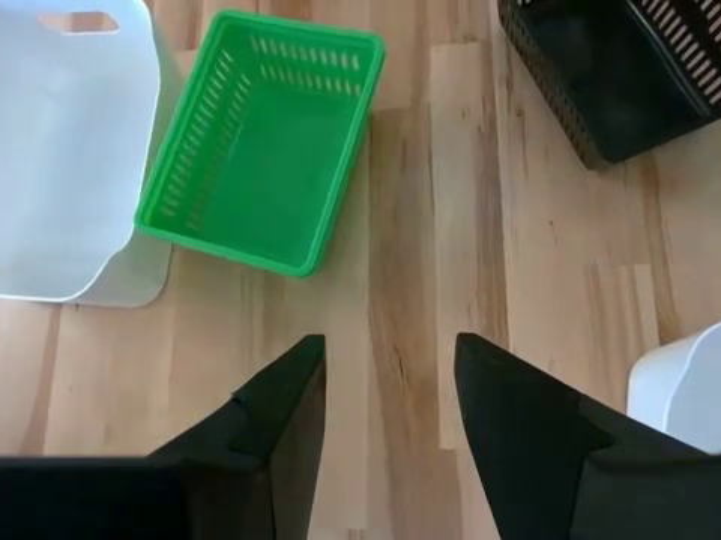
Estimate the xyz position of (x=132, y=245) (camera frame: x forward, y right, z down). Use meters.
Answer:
(0.290, -0.137, -0.015)

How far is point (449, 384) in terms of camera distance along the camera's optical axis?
30.9 cm

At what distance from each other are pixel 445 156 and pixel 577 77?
0.109 m

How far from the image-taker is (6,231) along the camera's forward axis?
369 mm

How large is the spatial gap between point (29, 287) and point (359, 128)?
0.277 metres

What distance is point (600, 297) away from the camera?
1.017ft

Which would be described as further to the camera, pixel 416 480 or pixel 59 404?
pixel 59 404

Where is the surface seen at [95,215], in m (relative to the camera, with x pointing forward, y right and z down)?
(0.367, -0.203, -0.042)

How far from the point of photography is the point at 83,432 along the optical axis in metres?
0.331

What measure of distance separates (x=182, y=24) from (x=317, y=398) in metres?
0.407

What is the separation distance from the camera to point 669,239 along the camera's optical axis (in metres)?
0.313

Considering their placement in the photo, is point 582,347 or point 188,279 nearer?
point 582,347

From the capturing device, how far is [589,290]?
312 millimetres

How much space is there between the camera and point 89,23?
15.08 inches

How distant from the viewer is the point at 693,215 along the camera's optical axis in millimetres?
314

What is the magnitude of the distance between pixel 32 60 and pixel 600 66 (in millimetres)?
414

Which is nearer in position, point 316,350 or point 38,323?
point 316,350
